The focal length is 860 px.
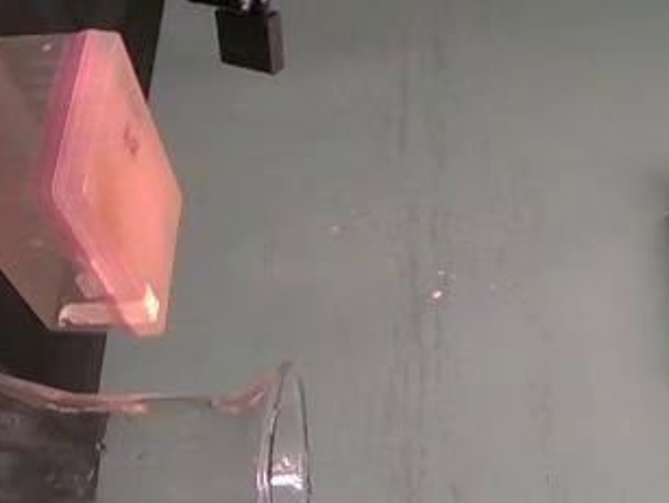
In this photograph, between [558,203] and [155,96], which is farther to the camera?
[155,96]

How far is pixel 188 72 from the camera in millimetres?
1055

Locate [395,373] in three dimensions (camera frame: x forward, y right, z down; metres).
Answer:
(0.836, 0.060, 0.120)

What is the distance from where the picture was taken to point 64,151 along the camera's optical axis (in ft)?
1.061

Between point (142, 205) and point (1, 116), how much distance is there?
0.070 m

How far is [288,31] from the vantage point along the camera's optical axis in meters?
1.073

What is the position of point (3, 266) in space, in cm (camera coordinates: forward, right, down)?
(35.7, -13.5, 0.7)

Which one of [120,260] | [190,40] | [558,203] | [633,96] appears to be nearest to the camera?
[120,260]

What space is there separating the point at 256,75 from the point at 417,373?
0.426 metres

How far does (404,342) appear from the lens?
85.2 centimetres

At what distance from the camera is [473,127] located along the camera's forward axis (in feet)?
3.204

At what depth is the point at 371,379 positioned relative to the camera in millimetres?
835

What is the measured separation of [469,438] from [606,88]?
454 mm

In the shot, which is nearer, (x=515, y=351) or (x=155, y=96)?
(x=515, y=351)

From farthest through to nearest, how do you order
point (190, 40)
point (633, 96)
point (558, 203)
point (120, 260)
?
point (190, 40)
point (633, 96)
point (558, 203)
point (120, 260)

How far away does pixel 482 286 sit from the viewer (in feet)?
2.872

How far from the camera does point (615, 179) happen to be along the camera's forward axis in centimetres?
92.5

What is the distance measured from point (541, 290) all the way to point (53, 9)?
0.581 metres

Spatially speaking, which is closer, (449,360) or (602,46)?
(449,360)

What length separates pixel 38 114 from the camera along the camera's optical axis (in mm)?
335

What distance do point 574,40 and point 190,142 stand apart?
0.468 m

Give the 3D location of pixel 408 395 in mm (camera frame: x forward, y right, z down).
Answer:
(823, 72, 140)

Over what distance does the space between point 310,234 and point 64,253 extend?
22.97 inches
